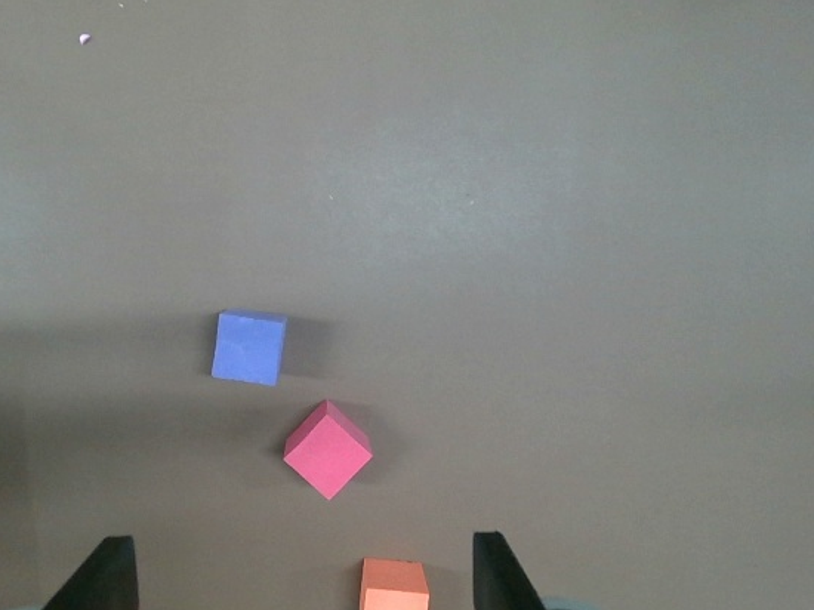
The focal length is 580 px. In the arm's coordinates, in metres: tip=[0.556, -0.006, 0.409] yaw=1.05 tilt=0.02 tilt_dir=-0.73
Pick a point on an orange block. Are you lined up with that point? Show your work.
Orange block: at (394, 590)
Going straight down, the gripper lands at: (330, 338)
Offset right in the picture ≈ 0.059 m
Offset up in the picture ≈ -0.240 m
Picture right, in the arm's axes = (cos(yaw), sin(yaw)) = (cos(1.05), sin(1.05)) = (0.498, 0.867)
Picture up, in the arm's axes = (-sin(yaw), cos(yaw)) = (-0.867, 0.498)
Move = offset right · picture right + offset up · picture up = 0.059 · (0.498, 0.867) + (-0.240) · (-0.867, 0.498) = (0.237, -0.068) m
Goal = tip + move = (0.556, -0.006) + (0.237, -0.068) = (0.793, -0.074) m
Length of the move = √(0.237² + (-0.068)²) = 0.247 m
Lined up (within 0.02 m)? 0.247 ≥ 0.02, so no
